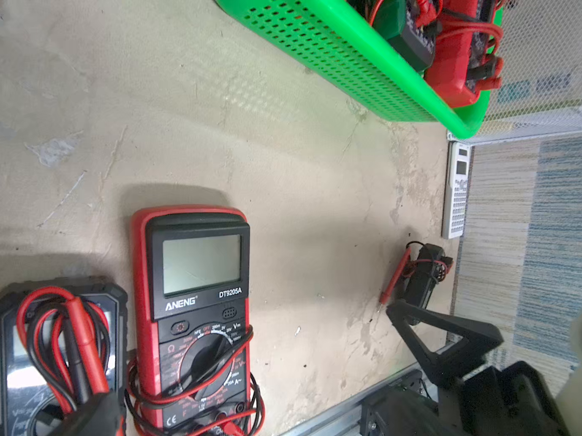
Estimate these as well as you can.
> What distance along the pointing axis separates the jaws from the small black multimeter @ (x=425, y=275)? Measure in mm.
291 mm.
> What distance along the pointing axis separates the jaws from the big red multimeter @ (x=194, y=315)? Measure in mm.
92 mm.
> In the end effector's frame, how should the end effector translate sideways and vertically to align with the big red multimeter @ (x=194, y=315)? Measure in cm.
4.0 cm to the left, 4.0 cm down.
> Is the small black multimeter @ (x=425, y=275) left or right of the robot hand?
Right.
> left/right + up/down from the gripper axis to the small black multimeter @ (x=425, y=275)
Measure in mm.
255 mm to the right, 138 mm down.
